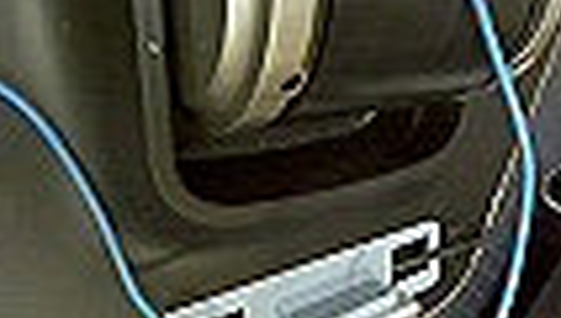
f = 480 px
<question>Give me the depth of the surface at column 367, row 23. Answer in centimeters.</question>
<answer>16.9</answer>
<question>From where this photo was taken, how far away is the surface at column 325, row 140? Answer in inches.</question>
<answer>12.8</answer>
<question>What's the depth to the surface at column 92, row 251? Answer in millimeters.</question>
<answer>218</answer>
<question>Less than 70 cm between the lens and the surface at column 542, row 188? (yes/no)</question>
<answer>no</answer>
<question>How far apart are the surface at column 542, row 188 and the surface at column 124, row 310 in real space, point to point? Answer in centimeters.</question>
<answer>113.4</answer>
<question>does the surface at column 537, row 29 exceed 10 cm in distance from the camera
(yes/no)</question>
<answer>yes</answer>
